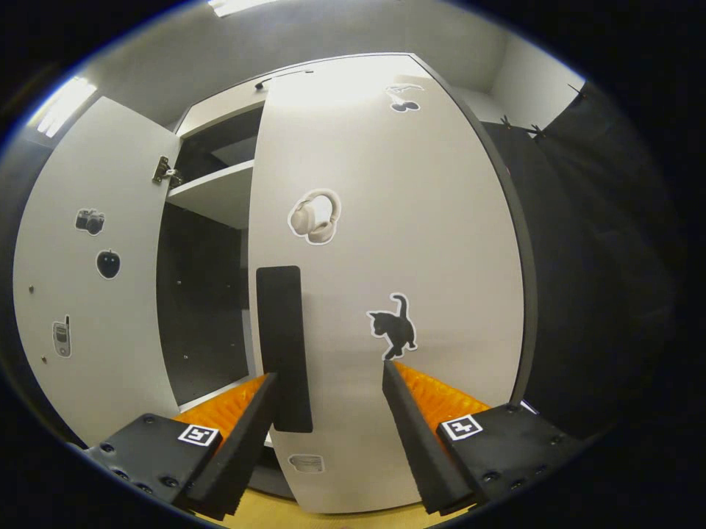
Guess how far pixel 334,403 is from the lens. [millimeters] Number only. 170
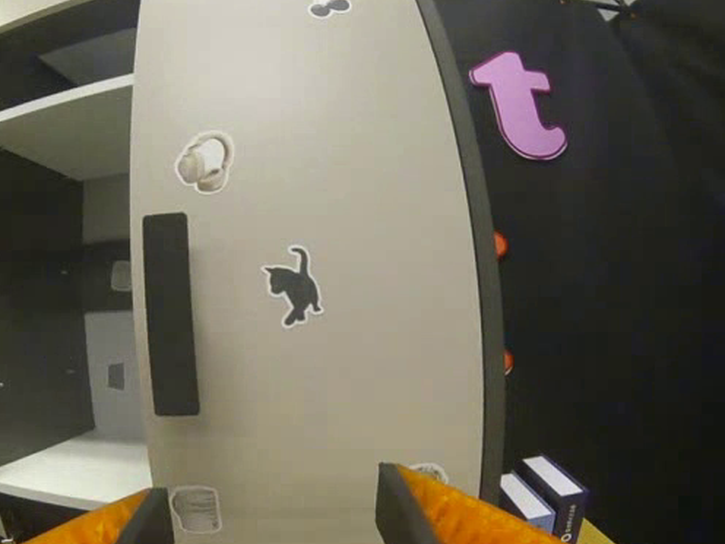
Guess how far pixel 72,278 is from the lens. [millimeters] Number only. 609
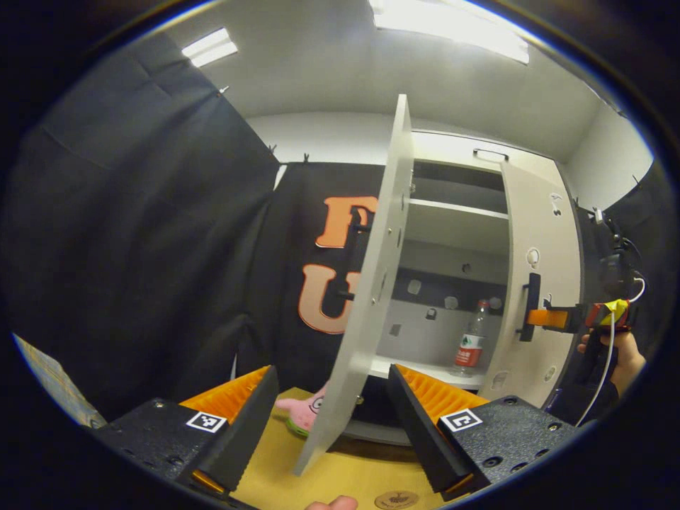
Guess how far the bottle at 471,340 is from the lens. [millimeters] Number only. 434
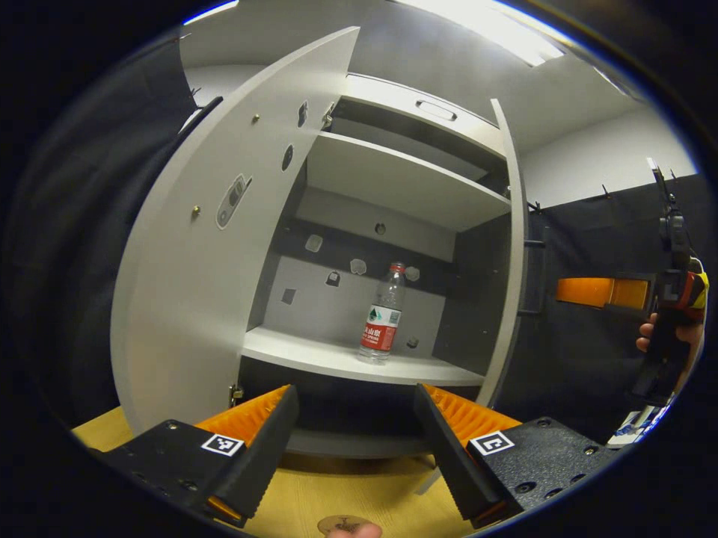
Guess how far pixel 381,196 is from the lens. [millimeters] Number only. 588
